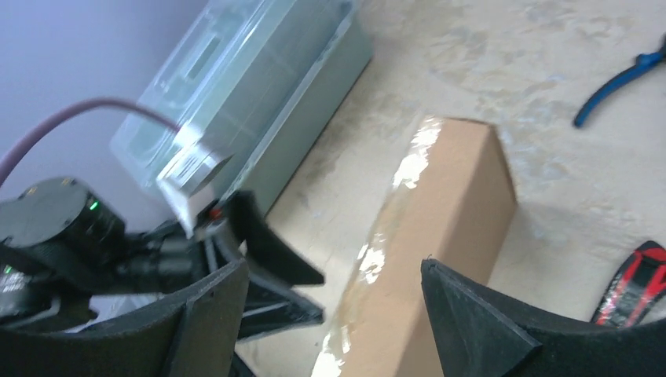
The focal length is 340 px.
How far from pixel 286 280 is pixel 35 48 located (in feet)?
1.765

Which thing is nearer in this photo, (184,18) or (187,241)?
(187,241)

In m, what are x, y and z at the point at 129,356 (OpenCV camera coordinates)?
(-0.038, 0.030, 0.061)

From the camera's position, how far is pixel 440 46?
0.557 m

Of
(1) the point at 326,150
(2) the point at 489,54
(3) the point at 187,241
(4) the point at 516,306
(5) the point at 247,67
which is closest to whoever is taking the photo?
(4) the point at 516,306

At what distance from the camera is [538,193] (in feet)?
1.322

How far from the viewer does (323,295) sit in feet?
1.613

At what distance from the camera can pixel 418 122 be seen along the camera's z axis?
1.715 ft

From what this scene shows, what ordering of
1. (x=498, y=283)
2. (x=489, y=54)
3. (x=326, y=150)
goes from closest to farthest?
(x=498, y=283), (x=489, y=54), (x=326, y=150)

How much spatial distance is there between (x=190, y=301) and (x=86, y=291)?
10.12 inches

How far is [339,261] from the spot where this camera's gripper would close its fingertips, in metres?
0.361

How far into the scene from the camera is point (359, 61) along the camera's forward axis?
0.598 m

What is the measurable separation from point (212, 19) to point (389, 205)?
43.4 cm

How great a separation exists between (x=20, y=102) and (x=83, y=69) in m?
0.102

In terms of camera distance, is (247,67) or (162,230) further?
(247,67)

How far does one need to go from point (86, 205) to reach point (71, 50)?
1.533 feet

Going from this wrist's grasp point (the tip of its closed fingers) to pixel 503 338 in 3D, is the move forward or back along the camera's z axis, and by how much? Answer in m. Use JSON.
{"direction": "back", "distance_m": 0.074}

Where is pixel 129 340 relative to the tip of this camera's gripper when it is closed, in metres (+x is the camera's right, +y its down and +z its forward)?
(-0.036, 0.001, -0.086)

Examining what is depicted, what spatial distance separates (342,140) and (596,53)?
370mm

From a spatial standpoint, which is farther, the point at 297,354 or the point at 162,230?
the point at 297,354

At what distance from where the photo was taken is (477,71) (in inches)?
19.87

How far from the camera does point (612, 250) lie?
34.9cm

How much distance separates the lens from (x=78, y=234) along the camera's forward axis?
0.759ft

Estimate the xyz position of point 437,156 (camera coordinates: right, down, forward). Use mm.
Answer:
(81, -30, 281)

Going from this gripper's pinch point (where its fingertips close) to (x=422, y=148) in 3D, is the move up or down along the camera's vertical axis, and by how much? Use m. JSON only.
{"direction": "up", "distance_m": 0.064}

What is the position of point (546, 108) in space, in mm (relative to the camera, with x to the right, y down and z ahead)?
(266, -109, 435)

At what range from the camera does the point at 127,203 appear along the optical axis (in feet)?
2.249
